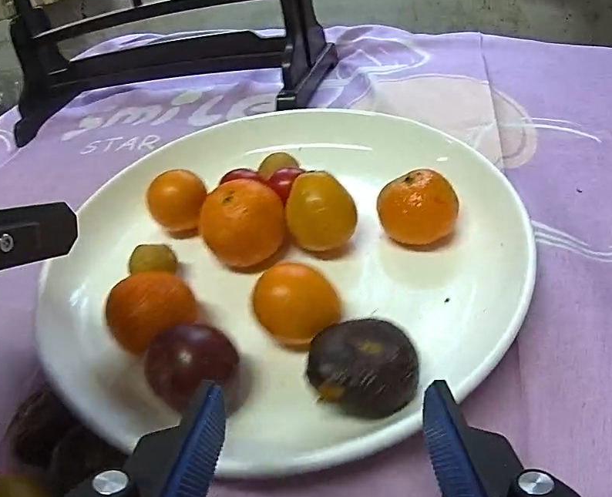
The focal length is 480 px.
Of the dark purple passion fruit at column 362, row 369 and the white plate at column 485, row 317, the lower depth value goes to the dark purple passion fruit.
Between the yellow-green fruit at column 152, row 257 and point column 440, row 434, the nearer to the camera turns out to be point column 440, row 434.
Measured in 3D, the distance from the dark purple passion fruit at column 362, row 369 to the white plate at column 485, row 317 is 0.06 meters.
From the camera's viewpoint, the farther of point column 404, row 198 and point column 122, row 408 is point column 404, row 198.
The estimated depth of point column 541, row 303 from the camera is 0.20 meters.
